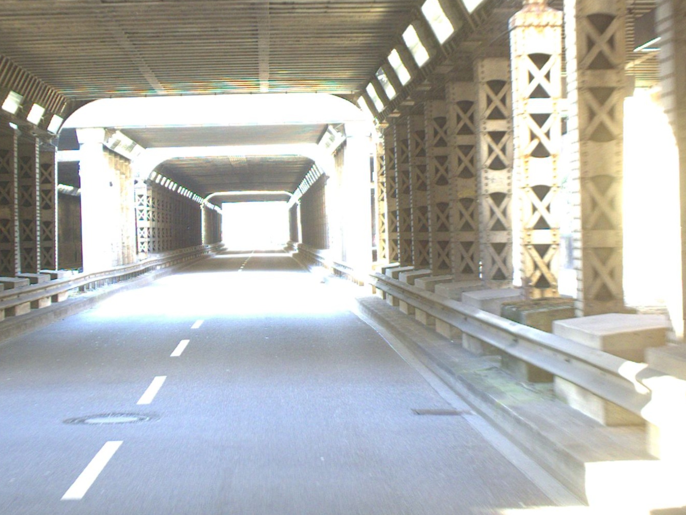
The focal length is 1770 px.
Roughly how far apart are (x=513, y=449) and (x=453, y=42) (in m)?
13.2

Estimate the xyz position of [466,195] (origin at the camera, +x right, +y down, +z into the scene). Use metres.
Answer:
(1.92, -0.96, 27.72)

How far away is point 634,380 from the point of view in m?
11.3

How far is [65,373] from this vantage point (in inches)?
785

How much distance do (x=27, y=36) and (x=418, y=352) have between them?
978 centimetres

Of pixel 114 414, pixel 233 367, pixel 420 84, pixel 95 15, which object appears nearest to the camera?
pixel 114 414

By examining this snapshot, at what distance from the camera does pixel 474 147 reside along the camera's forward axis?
24403 mm

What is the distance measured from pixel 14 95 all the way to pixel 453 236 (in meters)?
9.01

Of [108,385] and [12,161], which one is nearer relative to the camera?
[108,385]

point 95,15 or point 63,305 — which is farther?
point 63,305

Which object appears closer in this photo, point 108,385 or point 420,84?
point 108,385

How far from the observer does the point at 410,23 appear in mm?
27936

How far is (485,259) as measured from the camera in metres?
24.4

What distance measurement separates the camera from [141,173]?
61.4 metres

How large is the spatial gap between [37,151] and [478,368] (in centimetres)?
2151

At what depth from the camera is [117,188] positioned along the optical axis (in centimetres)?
5140

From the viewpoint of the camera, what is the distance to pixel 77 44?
29.7 metres

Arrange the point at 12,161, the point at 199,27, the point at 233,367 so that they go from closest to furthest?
1. the point at 233,367
2. the point at 199,27
3. the point at 12,161

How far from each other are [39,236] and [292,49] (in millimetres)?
8494

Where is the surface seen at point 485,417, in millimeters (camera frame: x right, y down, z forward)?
(1205, 1345, 15031)

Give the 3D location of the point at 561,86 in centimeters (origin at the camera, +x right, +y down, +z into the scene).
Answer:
(218, -169, 1772)

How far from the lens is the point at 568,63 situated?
17713mm

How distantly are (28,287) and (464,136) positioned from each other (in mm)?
9760
